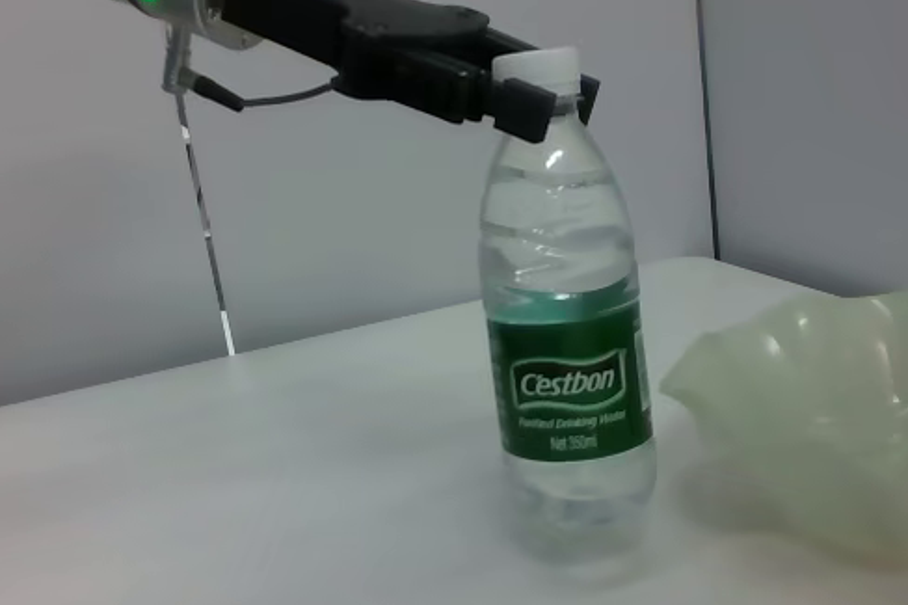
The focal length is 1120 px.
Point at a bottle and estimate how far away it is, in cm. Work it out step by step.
Location: (555, 244)
Endpoints: (535, 53), (590, 553)
Apparent size = √((590 − 535)² + (553 − 53)²) = 503 px
Real size ≈ 19.9 cm
Distance = focal length × real size / apparent size = 1120 × 19.9 / 503 = 44.3 cm
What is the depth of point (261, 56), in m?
0.804
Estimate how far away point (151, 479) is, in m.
0.614
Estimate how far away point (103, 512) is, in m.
0.580
